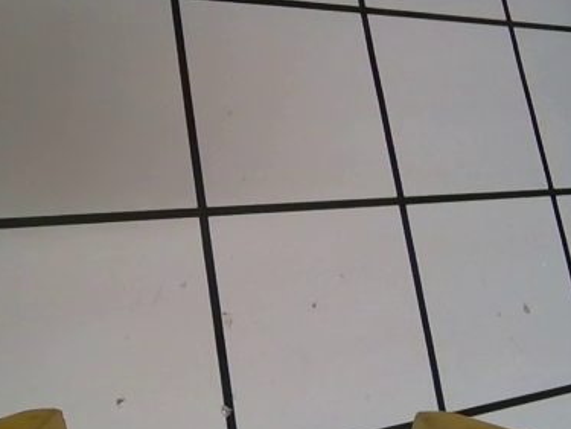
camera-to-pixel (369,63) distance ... 302 mm
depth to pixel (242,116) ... 264 mm
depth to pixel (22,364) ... 202 mm
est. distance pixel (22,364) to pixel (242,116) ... 135 mm
